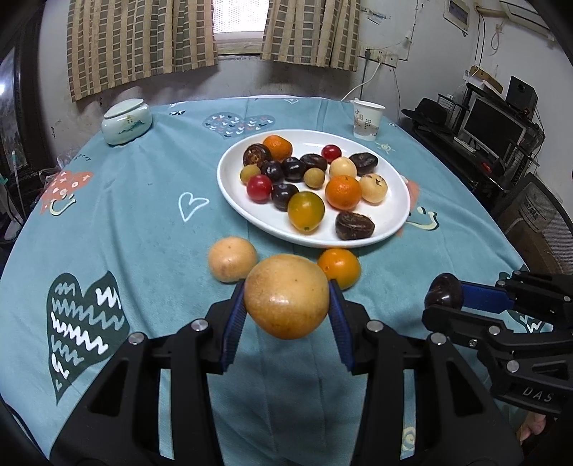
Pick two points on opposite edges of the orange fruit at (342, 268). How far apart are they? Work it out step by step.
True span ≈ 4.1 cm
Endpoints: (324, 250), (356, 282)
Span in pixels = √((356 - 324)² + (282 - 250)²) = 45 px
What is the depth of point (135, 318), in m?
0.15
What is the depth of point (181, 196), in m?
0.26
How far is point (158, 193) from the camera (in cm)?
26.7
